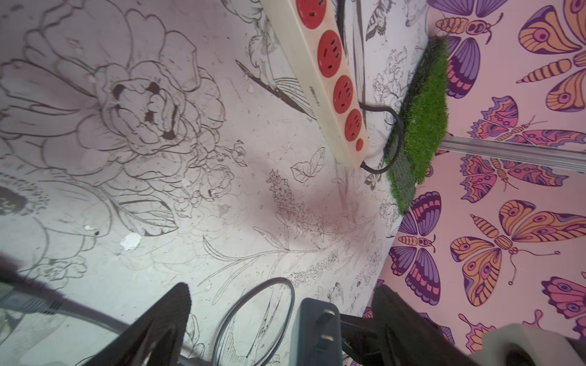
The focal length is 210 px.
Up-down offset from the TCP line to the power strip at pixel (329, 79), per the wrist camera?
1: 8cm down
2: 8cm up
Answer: 2
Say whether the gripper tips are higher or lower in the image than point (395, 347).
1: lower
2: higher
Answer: 2
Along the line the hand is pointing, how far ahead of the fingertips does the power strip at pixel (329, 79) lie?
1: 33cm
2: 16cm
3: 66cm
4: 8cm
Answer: 2
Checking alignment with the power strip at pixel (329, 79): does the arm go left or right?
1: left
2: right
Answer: 2
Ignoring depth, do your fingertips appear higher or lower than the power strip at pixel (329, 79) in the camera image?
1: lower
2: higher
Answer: 1
